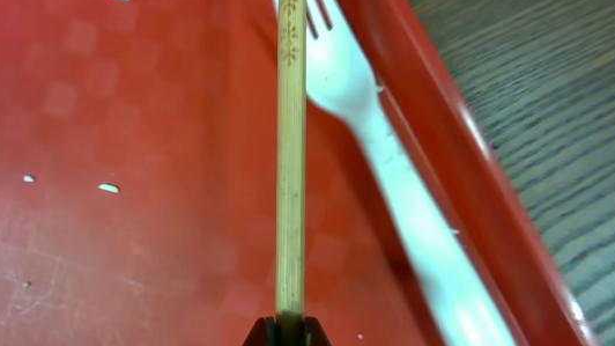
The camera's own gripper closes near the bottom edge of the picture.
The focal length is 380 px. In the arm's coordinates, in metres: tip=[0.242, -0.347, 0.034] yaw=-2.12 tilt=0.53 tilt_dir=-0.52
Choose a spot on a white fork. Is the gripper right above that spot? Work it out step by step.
White fork: pixel (340, 80)
Where the gripper would land: (289, 306)
Error right in the image: about 0.017 m
Error up in the image: about 0.081 m
Image right, in the arm's axes = (cos(yaw), sin(yaw)) = (cos(-2.12), sin(-2.12)) = (-0.522, -0.853)
Image up, in the arm's axes = (-sin(yaw), cos(yaw)) = (0.853, -0.522)
Move = error right * image right + error up * image up = 0.017 * (-0.522, -0.853) + 0.081 * (0.853, -0.522) = (0.060, -0.057) m
Target = tip + move = (0.242, -0.347) + (0.060, -0.057) = (0.302, -0.404) m
Distance to move = sqrt(0.060^2 + (-0.057)^2) = 0.083 m
Lined up (within 0.02 m)? 0.083 >= 0.02, so no
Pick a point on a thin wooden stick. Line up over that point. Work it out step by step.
Thin wooden stick: pixel (291, 16)
Where the gripper would land: (289, 306)
Error right in the image: about 0.001 m
Error up in the image: about 0.079 m
Image right, in the arm's axes = (cos(yaw), sin(yaw)) = (cos(-2.12), sin(-2.12)) = (-0.522, -0.853)
Image up, in the arm's axes = (-sin(yaw), cos(yaw)) = (0.853, -0.522)
Move = error right * image right + error up * image up = 0.001 * (-0.522, -0.853) + 0.079 * (0.853, -0.522) = (0.067, -0.042) m
Target = tip + move = (0.242, -0.347) + (0.067, -0.042) = (0.309, -0.389) m
Distance to move = sqrt(0.067^2 + (-0.042)^2) = 0.079 m
Lined up before the move (within 0.02 m)? 0.079 >= 0.02, so no
